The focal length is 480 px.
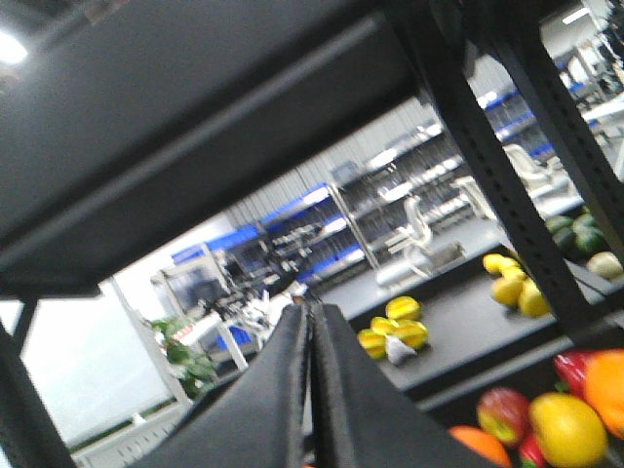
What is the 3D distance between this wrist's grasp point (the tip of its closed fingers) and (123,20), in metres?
0.58

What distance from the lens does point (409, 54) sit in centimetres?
75.9

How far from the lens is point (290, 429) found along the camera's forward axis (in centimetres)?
6.7

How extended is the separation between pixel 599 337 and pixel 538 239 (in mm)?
165

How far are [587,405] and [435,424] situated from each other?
0.65m

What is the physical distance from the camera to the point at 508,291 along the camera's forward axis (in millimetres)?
1149

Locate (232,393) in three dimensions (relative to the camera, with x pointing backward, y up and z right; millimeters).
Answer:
(-76, -27, -13)

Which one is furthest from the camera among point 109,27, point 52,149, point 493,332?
point 493,332

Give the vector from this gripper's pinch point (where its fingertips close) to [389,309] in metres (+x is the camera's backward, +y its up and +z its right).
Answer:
(-1.370, -0.249, 0.233)

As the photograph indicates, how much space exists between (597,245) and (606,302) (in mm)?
407

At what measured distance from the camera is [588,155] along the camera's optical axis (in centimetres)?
72.4

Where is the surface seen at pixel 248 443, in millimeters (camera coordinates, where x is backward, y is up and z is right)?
(-62, -29, -8)

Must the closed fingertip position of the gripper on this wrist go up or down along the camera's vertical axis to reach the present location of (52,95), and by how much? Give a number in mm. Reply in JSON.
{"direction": "up", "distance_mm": 189}

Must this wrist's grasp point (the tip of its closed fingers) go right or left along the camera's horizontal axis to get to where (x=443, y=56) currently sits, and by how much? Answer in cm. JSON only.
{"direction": "right", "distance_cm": 19.6}

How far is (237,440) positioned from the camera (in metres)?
0.06

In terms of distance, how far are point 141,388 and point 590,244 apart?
1.44m

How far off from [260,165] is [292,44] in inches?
23.41

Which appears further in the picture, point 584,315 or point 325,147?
point 325,147

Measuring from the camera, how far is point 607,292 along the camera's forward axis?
2.694 ft

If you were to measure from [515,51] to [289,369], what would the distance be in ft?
2.46

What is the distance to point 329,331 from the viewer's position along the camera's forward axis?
0.340 feet

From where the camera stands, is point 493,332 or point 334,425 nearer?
point 334,425

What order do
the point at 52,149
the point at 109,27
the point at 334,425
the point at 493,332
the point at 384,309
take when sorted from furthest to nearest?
the point at 384,309 > the point at 493,332 > the point at 52,149 > the point at 109,27 > the point at 334,425

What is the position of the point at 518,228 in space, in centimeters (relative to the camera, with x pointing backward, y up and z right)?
(-76.1, -1.5, 31.9)

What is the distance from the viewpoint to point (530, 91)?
28.68 inches

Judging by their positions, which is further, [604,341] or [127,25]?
[604,341]

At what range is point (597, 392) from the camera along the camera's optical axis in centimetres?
60.0
